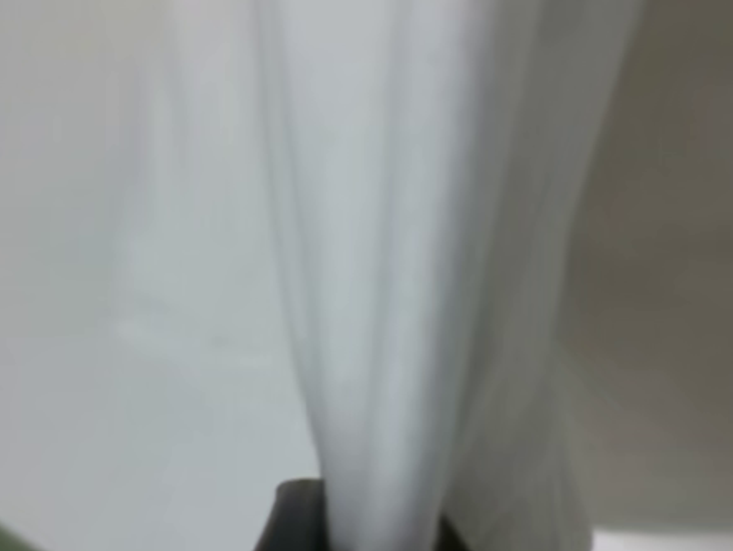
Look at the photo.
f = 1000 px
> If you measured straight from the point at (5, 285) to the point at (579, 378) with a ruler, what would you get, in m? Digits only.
0.191
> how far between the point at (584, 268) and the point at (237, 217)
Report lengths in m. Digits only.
0.095
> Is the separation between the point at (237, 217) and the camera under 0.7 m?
Yes
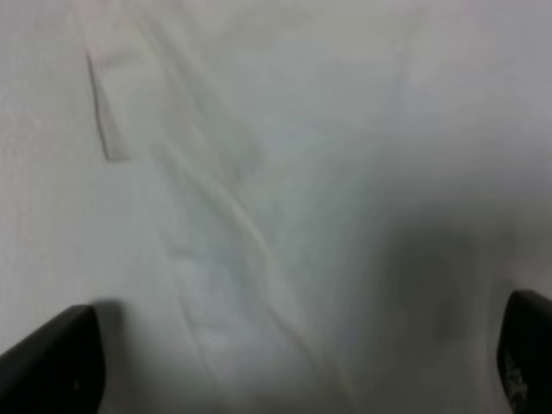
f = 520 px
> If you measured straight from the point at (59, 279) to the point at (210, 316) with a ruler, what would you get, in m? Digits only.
0.034
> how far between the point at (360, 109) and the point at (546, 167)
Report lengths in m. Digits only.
0.059
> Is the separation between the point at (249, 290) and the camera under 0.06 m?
No
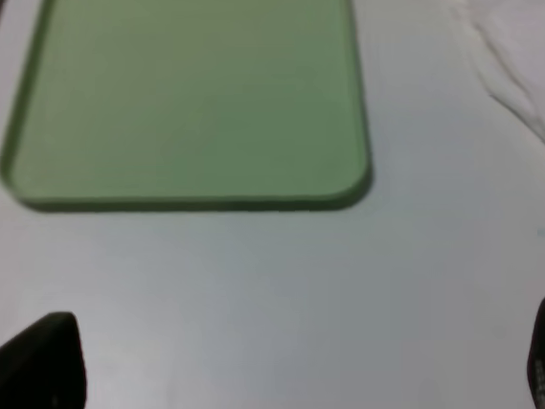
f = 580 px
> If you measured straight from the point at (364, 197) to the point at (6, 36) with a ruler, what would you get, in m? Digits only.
0.316
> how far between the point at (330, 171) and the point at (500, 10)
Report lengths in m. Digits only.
0.214
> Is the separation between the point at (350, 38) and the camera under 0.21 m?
No
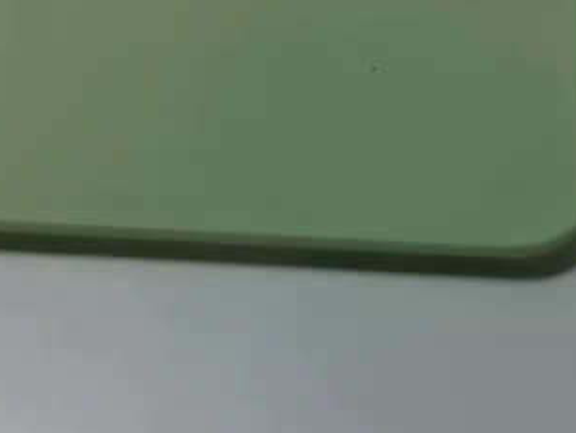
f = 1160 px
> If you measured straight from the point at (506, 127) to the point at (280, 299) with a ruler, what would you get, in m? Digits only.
0.107
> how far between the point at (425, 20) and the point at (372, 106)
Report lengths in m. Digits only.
0.047
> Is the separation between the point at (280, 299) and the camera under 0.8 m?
Yes
